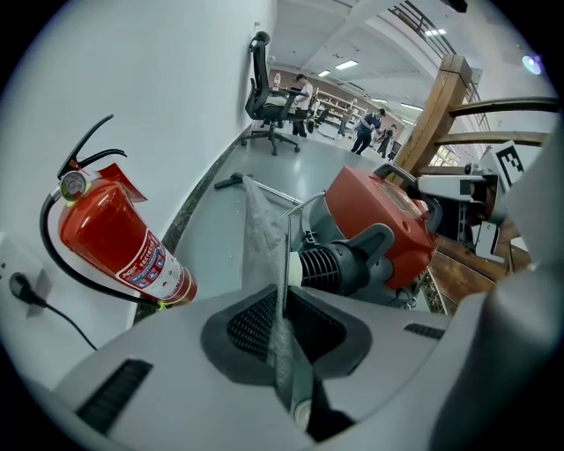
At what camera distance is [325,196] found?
225 millimetres

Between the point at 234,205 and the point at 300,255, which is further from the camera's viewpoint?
the point at 234,205

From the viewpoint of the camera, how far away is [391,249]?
0.127 meters

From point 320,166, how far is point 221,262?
1366mm

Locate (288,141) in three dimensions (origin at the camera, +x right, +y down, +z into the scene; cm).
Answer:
(7.9, -97.6, 143.2)

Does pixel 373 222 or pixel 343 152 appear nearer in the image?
pixel 373 222

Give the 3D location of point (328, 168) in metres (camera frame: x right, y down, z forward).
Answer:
(0.522, -0.616, 1.389)

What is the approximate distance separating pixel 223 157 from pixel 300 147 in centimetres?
119.3

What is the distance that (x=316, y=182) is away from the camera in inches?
42.44

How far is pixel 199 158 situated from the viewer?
1.905ft

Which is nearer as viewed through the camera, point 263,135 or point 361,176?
point 361,176

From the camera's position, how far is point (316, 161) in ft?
4.750

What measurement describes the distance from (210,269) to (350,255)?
1.577ft

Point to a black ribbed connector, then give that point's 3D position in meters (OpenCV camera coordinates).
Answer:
(339, 265), at (0.057, 0.042, 0.122)

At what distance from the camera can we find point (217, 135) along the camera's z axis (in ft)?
2.375

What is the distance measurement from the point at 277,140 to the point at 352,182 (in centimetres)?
188.0

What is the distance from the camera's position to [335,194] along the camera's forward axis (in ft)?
0.655

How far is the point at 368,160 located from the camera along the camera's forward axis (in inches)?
98.28
